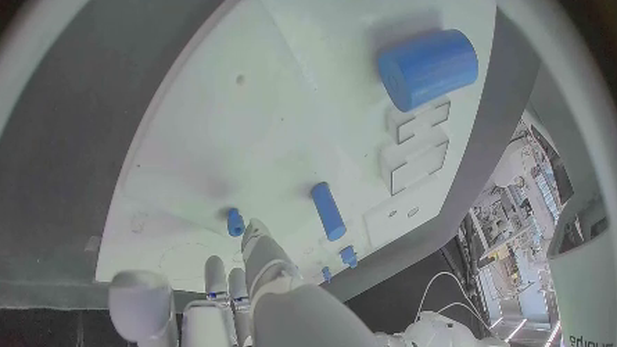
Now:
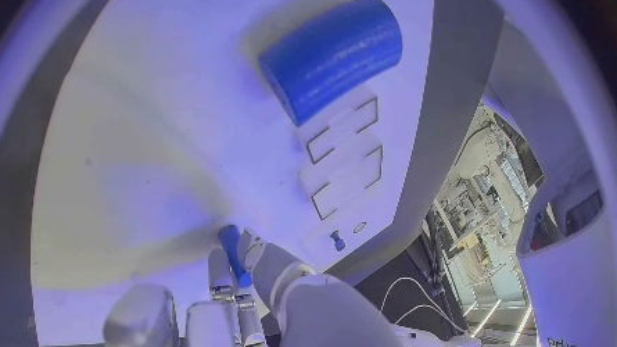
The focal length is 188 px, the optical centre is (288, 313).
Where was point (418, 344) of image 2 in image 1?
[454, 335]
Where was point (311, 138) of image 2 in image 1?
[401, 123]
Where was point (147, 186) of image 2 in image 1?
[269, 124]
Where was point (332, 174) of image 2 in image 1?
[409, 156]
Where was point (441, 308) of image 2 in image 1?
[475, 309]
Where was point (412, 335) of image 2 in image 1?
[449, 325]
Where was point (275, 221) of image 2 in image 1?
[352, 189]
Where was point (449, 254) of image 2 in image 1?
[480, 263]
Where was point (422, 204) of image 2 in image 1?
[466, 203]
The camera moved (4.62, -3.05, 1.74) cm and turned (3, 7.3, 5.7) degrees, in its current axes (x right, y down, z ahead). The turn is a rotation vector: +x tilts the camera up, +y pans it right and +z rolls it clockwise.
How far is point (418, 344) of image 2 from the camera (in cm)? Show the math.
Same point in image 1: (454, 335)
Lens distortion: too large to triangulate
Estimated depth ≈ 35.7 cm
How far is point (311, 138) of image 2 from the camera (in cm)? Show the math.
Same point in image 1: (401, 123)
Lens distortion: too large to triangulate
Estimated depth ≈ 9.8 cm
